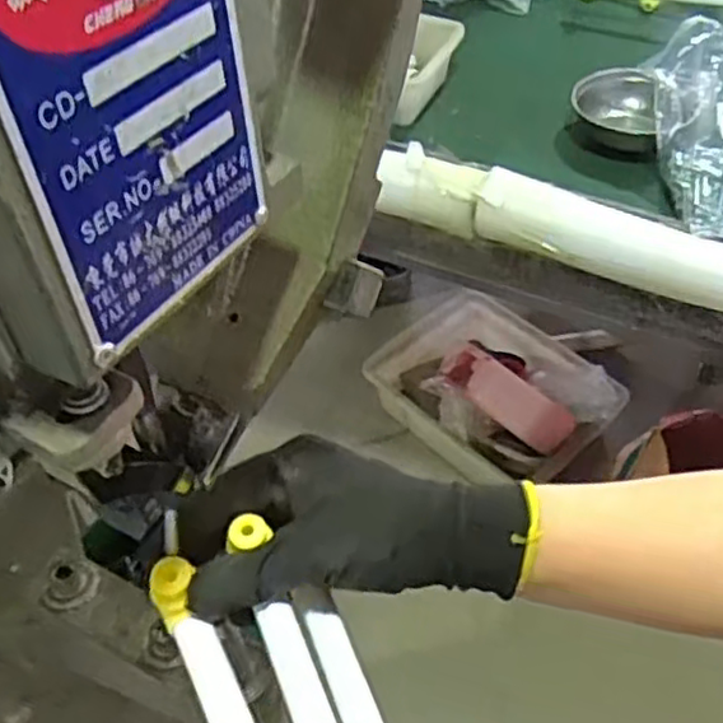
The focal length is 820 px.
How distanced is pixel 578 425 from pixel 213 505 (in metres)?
1.382

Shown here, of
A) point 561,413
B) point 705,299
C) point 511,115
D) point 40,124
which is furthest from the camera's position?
point 561,413

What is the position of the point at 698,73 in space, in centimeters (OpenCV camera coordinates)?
(40.3, -34.5, 94.1)

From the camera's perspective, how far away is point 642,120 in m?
1.046

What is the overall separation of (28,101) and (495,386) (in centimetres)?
155.3

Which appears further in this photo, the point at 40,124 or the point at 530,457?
the point at 530,457

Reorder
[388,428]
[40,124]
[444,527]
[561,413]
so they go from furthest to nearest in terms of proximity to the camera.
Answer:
[388,428] → [561,413] → [444,527] → [40,124]

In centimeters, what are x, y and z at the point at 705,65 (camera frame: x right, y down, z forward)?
(40.8, -35.1, 93.1)

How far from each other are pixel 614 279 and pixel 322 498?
61.6 centimetres

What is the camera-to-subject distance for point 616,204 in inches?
36.12

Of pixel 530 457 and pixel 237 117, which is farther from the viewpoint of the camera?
pixel 530 457

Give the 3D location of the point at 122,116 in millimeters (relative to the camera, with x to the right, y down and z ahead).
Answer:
(-51, -53, 185)

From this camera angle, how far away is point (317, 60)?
0.277m

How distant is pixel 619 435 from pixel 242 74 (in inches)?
80.29

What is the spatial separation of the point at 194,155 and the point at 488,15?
1178 millimetres

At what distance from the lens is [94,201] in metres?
0.188

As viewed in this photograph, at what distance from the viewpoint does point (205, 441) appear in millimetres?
328

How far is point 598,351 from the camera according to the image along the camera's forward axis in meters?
2.022

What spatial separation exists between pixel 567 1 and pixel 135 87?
1.271m

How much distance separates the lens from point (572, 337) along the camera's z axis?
2.000m

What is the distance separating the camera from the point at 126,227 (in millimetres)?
199

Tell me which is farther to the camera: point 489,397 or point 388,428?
point 388,428

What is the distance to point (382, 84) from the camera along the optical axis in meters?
0.270
